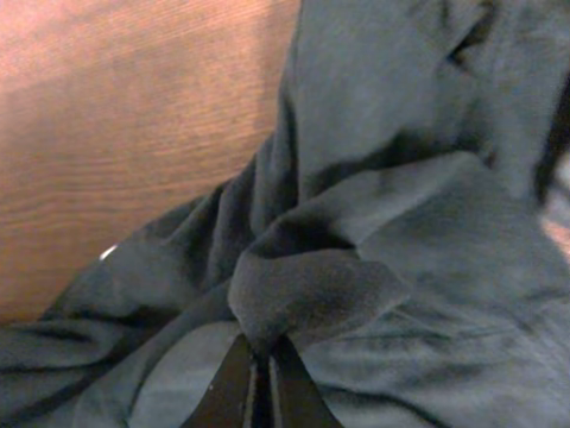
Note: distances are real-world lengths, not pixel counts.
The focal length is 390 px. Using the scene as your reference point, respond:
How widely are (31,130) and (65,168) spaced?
0.147ft

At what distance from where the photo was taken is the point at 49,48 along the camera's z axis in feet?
0.855

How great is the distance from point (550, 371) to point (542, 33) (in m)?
0.123

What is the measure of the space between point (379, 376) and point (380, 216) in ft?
0.214

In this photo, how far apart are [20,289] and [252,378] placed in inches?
9.70

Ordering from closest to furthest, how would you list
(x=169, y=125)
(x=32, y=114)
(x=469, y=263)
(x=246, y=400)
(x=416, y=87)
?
(x=246, y=400) < (x=469, y=263) < (x=416, y=87) < (x=169, y=125) < (x=32, y=114)

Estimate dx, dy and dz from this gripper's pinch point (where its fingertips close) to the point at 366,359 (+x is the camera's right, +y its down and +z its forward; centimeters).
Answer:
(3.9, 2.5, 6.6)

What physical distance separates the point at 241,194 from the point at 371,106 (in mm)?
71

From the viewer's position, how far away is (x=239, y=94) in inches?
8.49

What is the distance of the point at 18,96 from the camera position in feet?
0.867

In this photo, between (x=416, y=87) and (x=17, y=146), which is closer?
(x=416, y=87)

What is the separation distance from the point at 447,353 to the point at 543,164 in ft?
0.284

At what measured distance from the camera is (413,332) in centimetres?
15.7

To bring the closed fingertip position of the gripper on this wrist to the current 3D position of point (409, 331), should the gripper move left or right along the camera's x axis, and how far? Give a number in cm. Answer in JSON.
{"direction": "right", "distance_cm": 5.6}

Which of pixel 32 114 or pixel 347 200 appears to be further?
pixel 32 114

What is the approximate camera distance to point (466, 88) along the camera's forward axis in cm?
16.4

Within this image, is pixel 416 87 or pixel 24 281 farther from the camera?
pixel 24 281

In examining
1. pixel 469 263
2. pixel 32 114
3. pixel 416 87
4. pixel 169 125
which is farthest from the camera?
pixel 32 114

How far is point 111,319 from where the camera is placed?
209 millimetres

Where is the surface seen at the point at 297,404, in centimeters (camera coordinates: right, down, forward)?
(0.2, 3.0, 6.0)

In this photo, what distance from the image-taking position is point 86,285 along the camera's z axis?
0.211 meters

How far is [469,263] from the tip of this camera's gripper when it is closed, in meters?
0.090

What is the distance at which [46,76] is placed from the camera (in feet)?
0.848

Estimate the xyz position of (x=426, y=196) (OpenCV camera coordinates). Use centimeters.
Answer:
(5.5, -0.7, 15.3)

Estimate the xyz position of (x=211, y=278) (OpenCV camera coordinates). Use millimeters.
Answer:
(-35, 31, 184)

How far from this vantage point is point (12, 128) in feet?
0.864

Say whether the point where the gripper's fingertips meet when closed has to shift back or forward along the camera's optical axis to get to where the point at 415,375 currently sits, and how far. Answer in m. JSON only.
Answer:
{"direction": "forward", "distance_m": 0.062}
